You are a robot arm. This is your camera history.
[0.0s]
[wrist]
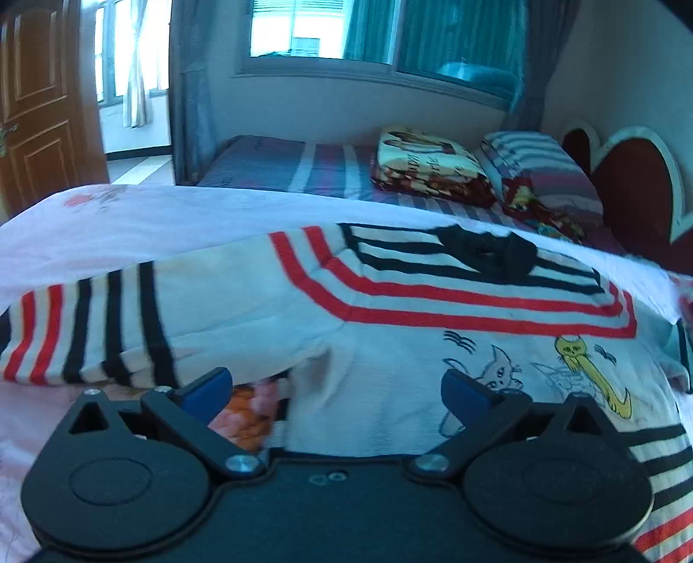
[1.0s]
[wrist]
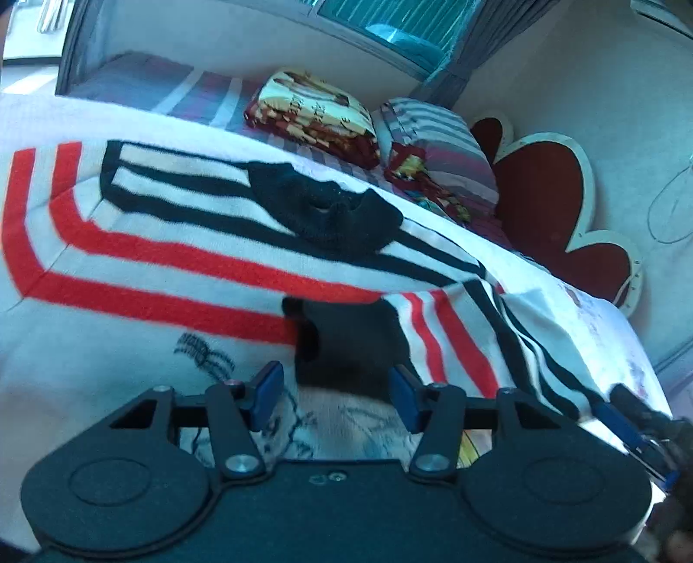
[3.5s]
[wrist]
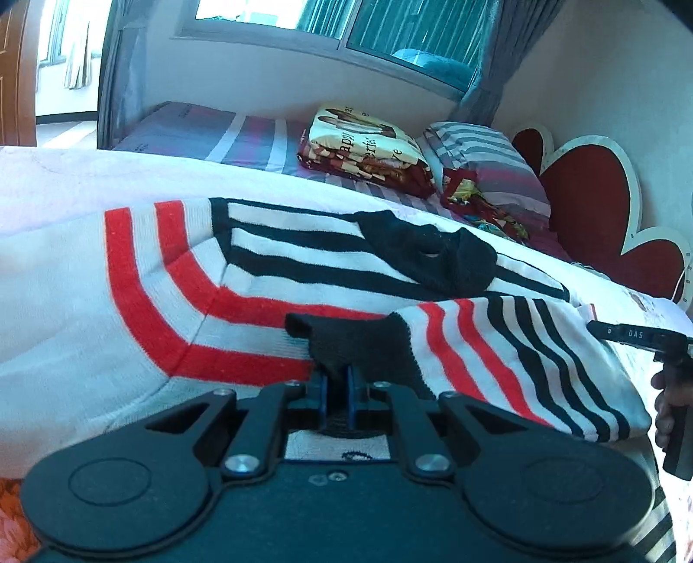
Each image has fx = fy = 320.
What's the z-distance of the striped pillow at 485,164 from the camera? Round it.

Somewhere near 1.1m.

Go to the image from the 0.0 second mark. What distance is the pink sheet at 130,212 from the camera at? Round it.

I'd say 0.4m.

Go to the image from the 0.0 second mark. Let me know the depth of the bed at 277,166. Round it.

It's about 1.2m away.

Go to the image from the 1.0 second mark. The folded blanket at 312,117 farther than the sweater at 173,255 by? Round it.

0.8m behind.

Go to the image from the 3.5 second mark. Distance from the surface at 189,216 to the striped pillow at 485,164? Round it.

Around 1.3m.

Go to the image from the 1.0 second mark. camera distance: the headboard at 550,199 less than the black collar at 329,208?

Nope

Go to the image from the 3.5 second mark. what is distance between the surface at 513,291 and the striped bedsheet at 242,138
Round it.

It's about 1.1m.

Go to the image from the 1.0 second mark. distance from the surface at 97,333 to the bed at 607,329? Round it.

Roughly 0.8m in a straight line.

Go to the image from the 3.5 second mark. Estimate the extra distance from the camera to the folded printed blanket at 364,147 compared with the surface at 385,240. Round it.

By about 0.7m.

